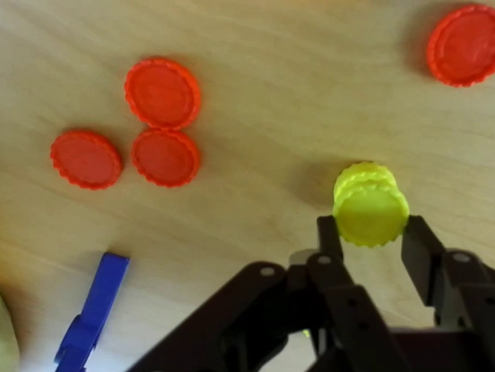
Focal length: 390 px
<question>Would you mind estimating how wide the yellow chip is? Measure in inches. A rough figure will do.</question>
<answer>1 inch.</answer>
